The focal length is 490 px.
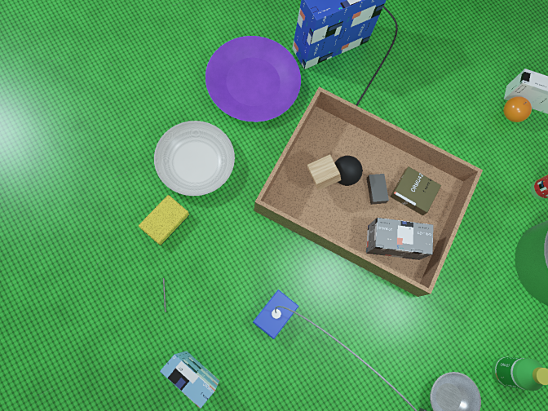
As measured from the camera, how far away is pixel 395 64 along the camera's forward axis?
3.931 feet

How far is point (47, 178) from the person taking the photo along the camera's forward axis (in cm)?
106.7

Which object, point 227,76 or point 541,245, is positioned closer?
point 541,245

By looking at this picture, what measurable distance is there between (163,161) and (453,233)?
0.637 meters

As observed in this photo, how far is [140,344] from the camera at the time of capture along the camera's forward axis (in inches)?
39.07

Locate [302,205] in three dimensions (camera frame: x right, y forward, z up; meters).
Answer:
(0.064, 1.087, 0.001)

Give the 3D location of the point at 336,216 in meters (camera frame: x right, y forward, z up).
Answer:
(0.138, 1.086, -0.024)

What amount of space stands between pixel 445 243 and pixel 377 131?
29.2cm

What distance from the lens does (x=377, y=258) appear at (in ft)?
3.504

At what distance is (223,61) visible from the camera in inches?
45.47

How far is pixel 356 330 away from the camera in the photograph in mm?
1028

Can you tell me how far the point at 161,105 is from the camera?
3.701 ft

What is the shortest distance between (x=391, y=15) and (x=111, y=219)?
835mm

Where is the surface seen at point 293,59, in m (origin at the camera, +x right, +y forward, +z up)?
(0.045, 1.158, 0.345)

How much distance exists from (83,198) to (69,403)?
1.342 ft

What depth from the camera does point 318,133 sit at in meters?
1.134

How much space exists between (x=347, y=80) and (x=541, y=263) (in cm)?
58.7

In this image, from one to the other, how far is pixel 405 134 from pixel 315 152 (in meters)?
0.201

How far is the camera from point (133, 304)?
3.318 ft
